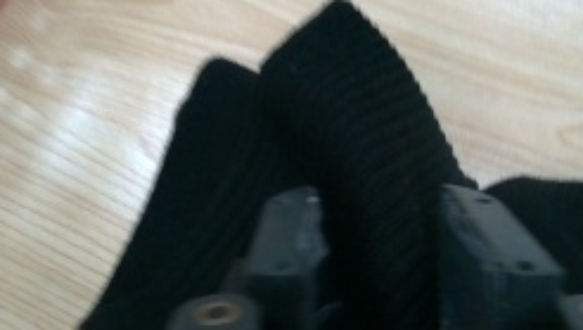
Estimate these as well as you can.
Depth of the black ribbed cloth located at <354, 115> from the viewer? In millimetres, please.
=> The camera is 117 mm from the black ribbed cloth located at <354, 115>.
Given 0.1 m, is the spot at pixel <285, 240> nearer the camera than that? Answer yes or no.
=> yes
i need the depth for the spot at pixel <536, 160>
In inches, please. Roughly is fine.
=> It's 6 in away.
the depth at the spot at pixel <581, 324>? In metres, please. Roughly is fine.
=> Estimated at 0.06 m.
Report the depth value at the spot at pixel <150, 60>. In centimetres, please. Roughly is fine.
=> 18 cm from the camera.
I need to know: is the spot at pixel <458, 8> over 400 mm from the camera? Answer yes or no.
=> no
